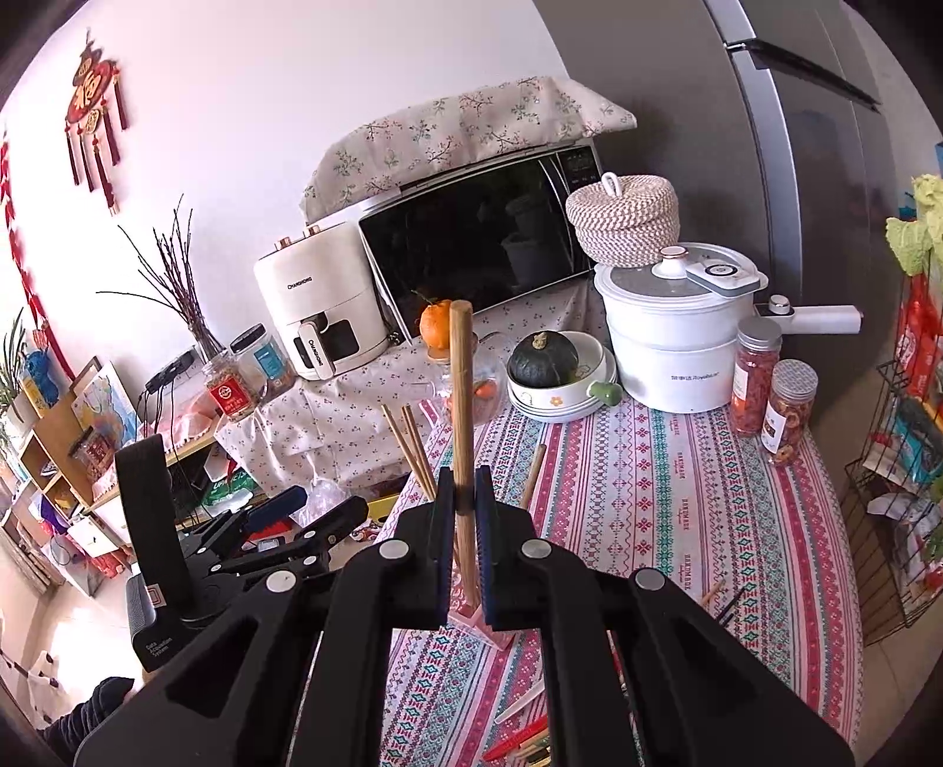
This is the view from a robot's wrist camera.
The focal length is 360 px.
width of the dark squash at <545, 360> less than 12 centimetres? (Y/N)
Y
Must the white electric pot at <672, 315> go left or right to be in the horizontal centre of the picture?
left
